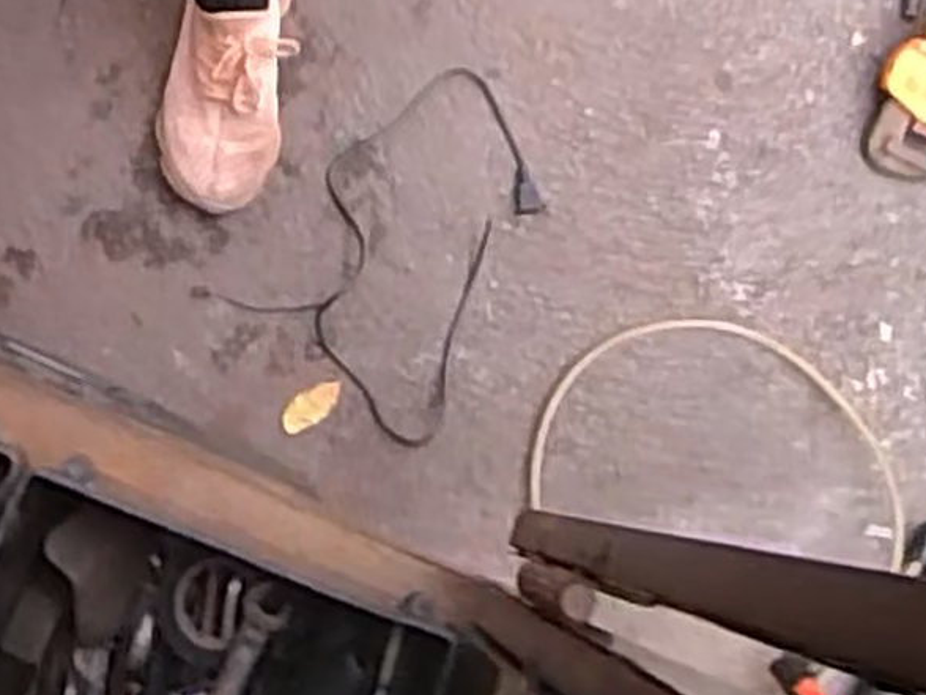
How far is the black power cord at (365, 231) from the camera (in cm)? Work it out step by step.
Endpoints: (510, 120), (315, 358)
True size ≈ 29.8 cm
Size in the image = √((510 − 315)² + (358 − 120)²) = 308 px
Focal length ≈ 1230 px
Distance from the camera = focal length × true size ÷ size in the image = 1230 × 29.8 ÷ 308 = 119.0 cm
